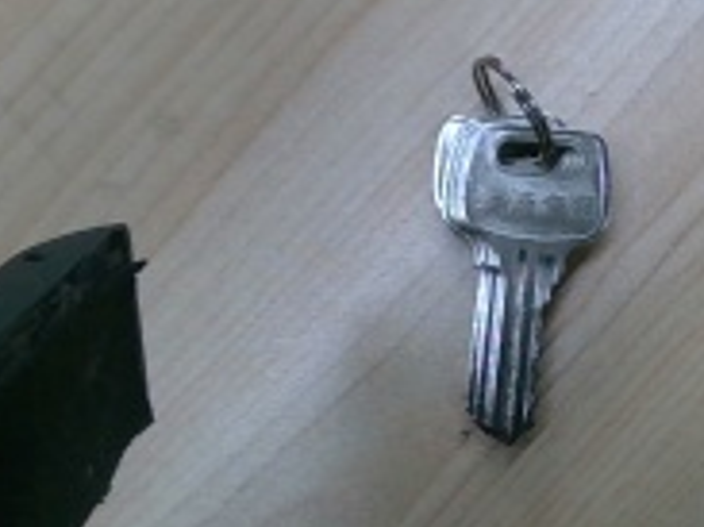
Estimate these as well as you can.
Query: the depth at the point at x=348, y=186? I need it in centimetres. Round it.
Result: 16
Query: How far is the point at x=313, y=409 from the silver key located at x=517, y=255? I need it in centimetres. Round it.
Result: 5
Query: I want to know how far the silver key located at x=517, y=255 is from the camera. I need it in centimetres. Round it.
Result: 14
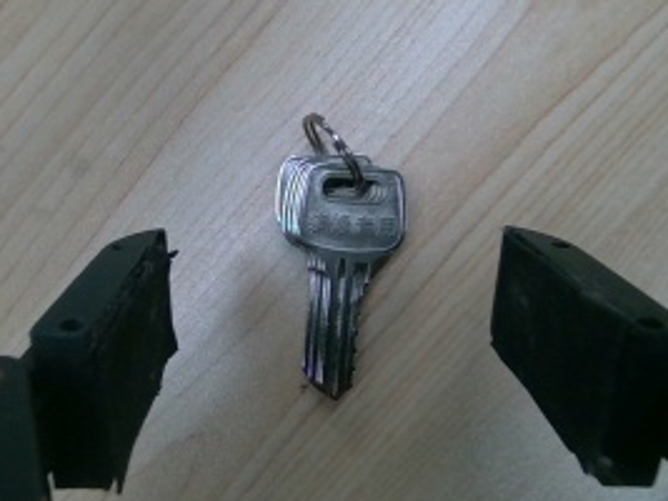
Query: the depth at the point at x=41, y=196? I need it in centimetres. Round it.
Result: 14
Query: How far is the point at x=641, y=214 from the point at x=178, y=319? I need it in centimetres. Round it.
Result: 11
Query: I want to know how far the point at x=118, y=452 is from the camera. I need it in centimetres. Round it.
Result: 7
